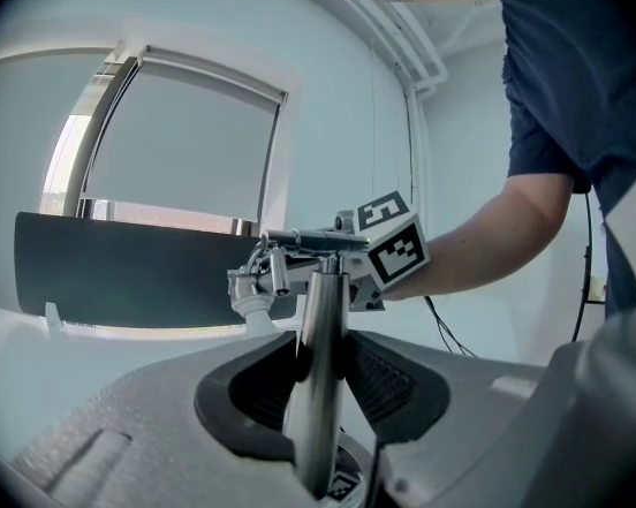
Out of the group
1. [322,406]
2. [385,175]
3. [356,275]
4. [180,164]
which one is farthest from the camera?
[385,175]

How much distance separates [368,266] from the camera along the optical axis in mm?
168

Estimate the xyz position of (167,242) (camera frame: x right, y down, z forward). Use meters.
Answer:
(-0.337, -0.023, 0.324)

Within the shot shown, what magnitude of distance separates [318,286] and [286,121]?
0.866 m

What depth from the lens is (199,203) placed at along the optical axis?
1.913ft

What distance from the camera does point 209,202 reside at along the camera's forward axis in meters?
0.604

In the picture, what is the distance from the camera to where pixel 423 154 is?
1219mm

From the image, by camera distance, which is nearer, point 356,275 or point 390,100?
point 356,275

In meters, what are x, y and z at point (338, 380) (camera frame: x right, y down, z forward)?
(0.012, 0.084, 0.101)

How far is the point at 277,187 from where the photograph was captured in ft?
2.152

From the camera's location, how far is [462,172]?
3.605ft

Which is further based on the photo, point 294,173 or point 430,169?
point 430,169

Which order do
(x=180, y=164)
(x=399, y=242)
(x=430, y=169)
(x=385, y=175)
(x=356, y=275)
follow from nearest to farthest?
(x=399, y=242) < (x=356, y=275) < (x=180, y=164) < (x=385, y=175) < (x=430, y=169)

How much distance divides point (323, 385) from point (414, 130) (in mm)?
1827

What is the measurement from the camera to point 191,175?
55.0 cm

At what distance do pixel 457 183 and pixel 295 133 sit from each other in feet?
4.459

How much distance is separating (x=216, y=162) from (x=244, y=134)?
192 millimetres

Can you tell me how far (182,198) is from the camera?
0.541 meters

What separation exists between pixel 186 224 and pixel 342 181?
0.786 metres

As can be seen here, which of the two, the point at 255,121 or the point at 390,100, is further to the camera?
the point at 390,100

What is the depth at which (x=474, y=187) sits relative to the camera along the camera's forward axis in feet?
3.404

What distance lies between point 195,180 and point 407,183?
1.348m

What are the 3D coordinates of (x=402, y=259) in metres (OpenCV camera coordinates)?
(0.087, 0.006, 0.167)
